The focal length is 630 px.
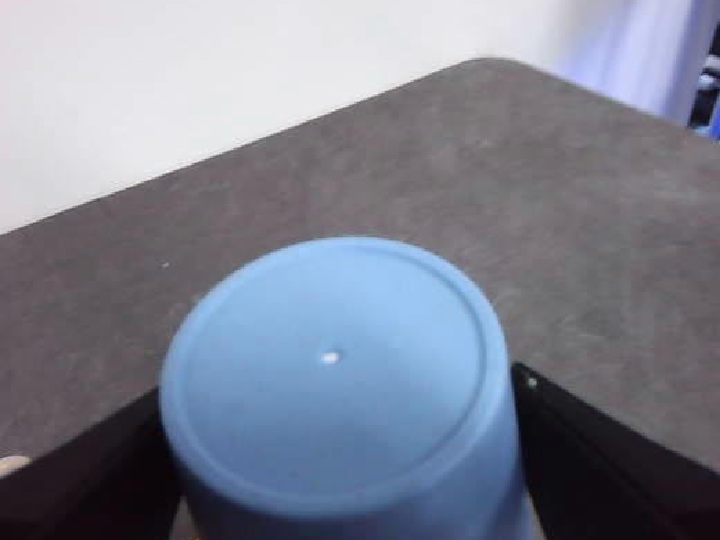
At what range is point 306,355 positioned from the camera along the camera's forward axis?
0.101 metres

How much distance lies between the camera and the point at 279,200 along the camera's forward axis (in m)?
0.636

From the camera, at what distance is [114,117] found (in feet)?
1.906

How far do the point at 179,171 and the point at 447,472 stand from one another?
63.9 cm

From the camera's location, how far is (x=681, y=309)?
50.8cm

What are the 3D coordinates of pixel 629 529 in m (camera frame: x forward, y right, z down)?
(0.088, 0.037, 0.036)

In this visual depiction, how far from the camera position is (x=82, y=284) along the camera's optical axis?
54.2 cm

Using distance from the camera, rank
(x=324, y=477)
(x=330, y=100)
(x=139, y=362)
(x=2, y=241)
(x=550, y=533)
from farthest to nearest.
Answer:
(x=330, y=100) > (x=2, y=241) > (x=139, y=362) > (x=550, y=533) > (x=324, y=477)

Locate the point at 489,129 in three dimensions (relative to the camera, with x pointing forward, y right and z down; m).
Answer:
(0.737, 0.152, -0.165)

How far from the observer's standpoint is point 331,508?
0.279 feet

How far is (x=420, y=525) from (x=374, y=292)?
0.124ft

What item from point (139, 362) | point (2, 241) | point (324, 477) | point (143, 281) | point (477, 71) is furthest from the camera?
point (477, 71)

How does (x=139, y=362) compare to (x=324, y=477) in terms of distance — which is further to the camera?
(x=139, y=362)

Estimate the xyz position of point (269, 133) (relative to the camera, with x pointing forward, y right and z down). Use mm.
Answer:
(699, -101, -153)

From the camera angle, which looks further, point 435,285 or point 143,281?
point 143,281

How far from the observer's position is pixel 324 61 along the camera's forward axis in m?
0.688

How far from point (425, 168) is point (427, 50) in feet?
0.606

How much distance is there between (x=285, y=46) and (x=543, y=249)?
33.3cm

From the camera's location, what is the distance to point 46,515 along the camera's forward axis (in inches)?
3.05

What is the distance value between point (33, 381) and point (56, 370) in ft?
0.053

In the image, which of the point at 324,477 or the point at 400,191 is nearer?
the point at 324,477

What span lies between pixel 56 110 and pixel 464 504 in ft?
1.847

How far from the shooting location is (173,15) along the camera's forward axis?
565 millimetres
